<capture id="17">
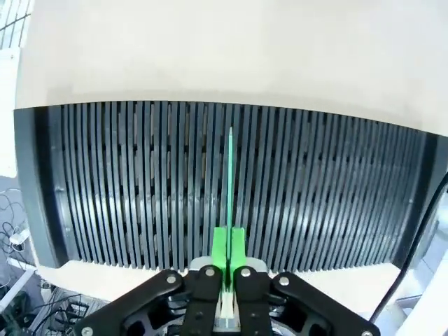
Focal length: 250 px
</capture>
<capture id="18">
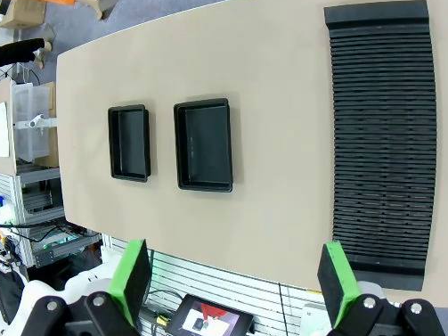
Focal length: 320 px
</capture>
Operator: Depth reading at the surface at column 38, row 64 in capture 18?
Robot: Roughly 106.4 in.
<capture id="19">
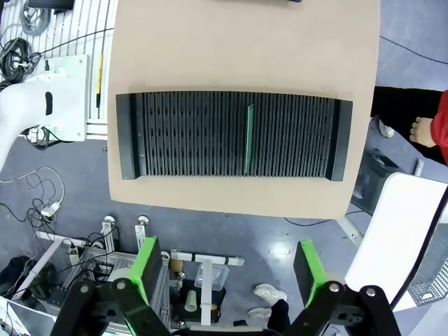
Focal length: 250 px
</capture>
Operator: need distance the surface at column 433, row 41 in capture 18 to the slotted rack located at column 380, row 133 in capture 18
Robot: Roughly 7.4 in.
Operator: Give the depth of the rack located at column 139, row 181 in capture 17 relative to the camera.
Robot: Roughly 8.9 in.
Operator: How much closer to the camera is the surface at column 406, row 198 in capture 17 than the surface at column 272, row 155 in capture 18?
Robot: 14.4 in.
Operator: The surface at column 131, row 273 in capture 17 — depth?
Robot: Roughly 10.8 in.
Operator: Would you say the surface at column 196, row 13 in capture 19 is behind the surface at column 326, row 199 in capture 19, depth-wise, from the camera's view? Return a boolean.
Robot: False
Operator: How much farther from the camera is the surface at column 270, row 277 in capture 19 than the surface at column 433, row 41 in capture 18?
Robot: 54.4 in.
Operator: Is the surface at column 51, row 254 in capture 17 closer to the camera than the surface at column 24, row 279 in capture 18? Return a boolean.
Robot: True
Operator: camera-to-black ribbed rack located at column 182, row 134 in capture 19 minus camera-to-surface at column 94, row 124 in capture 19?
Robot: Roughly -5.1 in.
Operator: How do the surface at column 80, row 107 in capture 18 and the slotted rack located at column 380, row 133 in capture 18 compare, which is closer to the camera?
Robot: The slotted rack located at column 380, row 133 in capture 18.
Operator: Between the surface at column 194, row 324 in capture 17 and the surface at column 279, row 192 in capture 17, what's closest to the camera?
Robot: The surface at column 194, row 324 in capture 17.
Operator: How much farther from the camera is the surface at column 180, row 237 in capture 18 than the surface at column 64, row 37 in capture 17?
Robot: 22.6 in.
